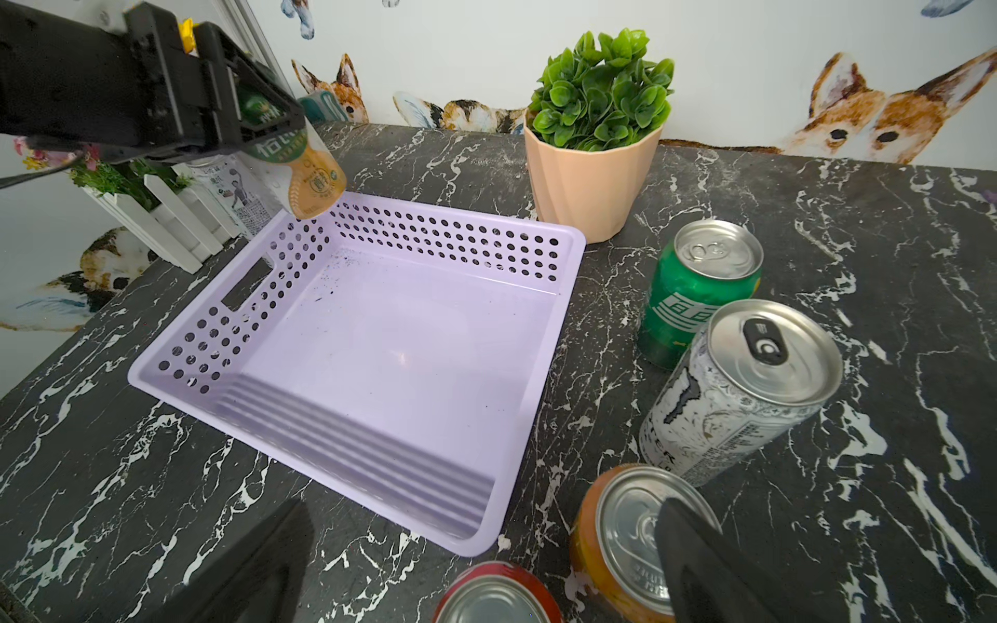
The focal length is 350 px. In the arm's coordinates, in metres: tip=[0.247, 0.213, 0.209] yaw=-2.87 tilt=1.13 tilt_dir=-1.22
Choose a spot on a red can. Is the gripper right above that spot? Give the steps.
Red can: at (496, 591)
Where the gripper would land: (526, 572)
Offset right in the image ≈ -0.008 m
Offset up in the image ≈ -0.013 m
Image right, in the arm's axes = (cos(yaw), sin(yaw)) = (cos(-2.87), sin(-2.87)) = (-0.963, -0.268)
Image up, in the arm's axes = (-sin(yaw), cos(yaw)) = (0.268, -0.963)
Move = offset right * image right + offset up * image up = -0.008 * (-0.963, -0.268) + (-0.013) * (0.268, -0.963) = (0.004, 0.015) m
Target = tip + move = (0.247, 0.213) + (0.004, 0.015) = (0.251, 0.228) m
Distance to move = sqrt(0.004^2 + 0.015^2) = 0.016 m
Lined up (within 0.02 m)? 0.016 < 0.02, so yes
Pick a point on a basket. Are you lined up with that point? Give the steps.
Basket: at (361, 349)
Where the gripper would land: (526, 572)
Offset right in the image ≈ -0.167 m
Offset up in the image ≈ 0.187 m
Image right, in the arm's axes = (cos(yaw), sin(yaw)) = (cos(-2.87), sin(-2.87)) = (-0.963, -0.268)
Image up, in the arm's axes = (-sin(yaw), cos(yaw)) = (0.268, -0.963)
Move = offset right * image right + offset up * image up = -0.167 * (-0.963, -0.268) + 0.187 * (0.268, -0.963) = (0.211, -0.135) m
Target = tip + move = (0.247, 0.213) + (0.211, -0.135) = (0.458, 0.078) m
Distance to move = sqrt(0.211^2 + (-0.135)^2) = 0.250 m
Lined up (within 0.02 m)? 0.250 >= 0.02, so no
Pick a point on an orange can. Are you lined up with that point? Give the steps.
Orange can: at (614, 550)
Where the gripper would land: (526, 572)
Offset right in the image ≈ 0.046 m
Offset up in the image ≈ 0.001 m
Image right, in the arm's axes = (cos(yaw), sin(yaw)) = (cos(-2.87), sin(-2.87)) = (-0.963, -0.268)
Image up, in the arm's axes = (-sin(yaw), cos(yaw)) = (0.268, -0.963)
Move = offset right * image right + offset up * image up = 0.046 * (-0.963, -0.268) + 0.001 * (0.268, -0.963) = (-0.044, -0.013) m
Target = tip + move = (0.247, 0.213) + (-0.044, -0.013) = (0.203, 0.200) m
Distance to move = sqrt((-0.044)^2 + (-0.013)^2) = 0.046 m
Lined up (within 0.02 m)? 0.046 >= 0.02, so no
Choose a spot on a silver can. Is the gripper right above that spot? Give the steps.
Silver can: at (756, 375)
Where the gripper would land: (526, 572)
Offset right in the image ≈ 0.118 m
Offset up in the image ≈ 0.062 m
Image right, in the arm's axes = (cos(yaw), sin(yaw)) = (cos(-2.87), sin(-2.87)) = (-0.963, -0.268)
Image up, in the arm's axes = (-sin(yaw), cos(yaw)) = (0.268, -0.963)
Move = offset right * image right + offset up * image up = 0.118 * (-0.963, -0.268) + 0.062 * (0.268, -0.963) = (-0.097, -0.091) m
Target = tip + move = (0.247, 0.213) + (-0.097, -0.091) = (0.150, 0.122) m
Distance to move = sqrt((-0.097)^2 + (-0.091)^2) = 0.133 m
Lined up (within 0.02 m)? 0.133 >= 0.02, so no
